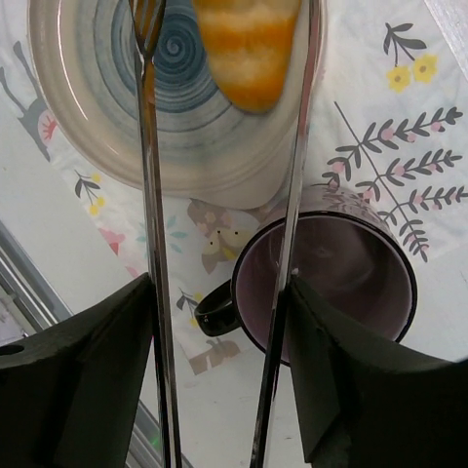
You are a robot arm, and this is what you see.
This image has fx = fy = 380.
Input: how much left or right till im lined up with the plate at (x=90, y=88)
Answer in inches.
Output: 3.7 in left.
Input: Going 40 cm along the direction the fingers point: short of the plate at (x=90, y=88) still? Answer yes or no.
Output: No.
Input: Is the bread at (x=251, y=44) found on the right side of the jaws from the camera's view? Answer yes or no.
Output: Yes.
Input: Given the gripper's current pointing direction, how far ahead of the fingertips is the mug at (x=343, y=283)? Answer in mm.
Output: 53 mm.
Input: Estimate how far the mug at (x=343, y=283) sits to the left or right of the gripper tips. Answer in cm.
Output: 7.5 cm right.
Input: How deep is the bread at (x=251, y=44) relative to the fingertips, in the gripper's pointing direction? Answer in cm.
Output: 12.2 cm.
